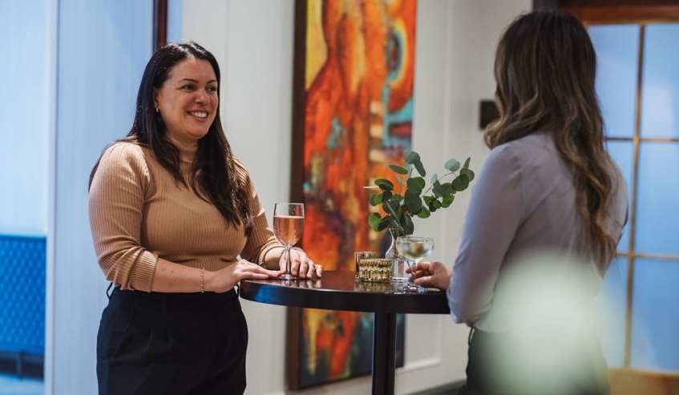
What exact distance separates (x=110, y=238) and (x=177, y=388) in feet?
1.54

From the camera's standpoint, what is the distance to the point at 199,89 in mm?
2396

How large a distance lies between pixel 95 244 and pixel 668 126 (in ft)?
12.6

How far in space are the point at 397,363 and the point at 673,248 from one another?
6.07 ft

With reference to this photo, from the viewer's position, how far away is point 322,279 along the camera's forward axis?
229cm

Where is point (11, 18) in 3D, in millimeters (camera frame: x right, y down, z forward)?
(-1400, -764, 3338)

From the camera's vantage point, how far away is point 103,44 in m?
3.16

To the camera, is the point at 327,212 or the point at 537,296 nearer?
the point at 537,296

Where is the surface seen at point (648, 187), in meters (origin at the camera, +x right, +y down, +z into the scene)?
(1.92, -0.06, 4.86)

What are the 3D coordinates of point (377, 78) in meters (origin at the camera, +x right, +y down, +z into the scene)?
(0.21, -0.67, 4.40)

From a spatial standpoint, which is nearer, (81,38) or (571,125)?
(571,125)

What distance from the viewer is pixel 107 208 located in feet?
7.03

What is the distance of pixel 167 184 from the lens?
2.30 meters

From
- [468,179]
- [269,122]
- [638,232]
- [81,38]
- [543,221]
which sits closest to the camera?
[543,221]

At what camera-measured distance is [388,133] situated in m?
4.50

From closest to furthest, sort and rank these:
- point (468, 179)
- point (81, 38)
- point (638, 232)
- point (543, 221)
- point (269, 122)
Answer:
point (543, 221) → point (468, 179) → point (81, 38) → point (269, 122) → point (638, 232)

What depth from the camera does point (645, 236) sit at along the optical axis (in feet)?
16.0

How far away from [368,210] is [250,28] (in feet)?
4.09

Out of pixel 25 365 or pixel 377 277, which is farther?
pixel 25 365

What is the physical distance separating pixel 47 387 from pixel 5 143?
3.52 ft

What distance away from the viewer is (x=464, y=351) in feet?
17.2

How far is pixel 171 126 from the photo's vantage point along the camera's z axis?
240cm

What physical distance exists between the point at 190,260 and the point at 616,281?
11.3 ft
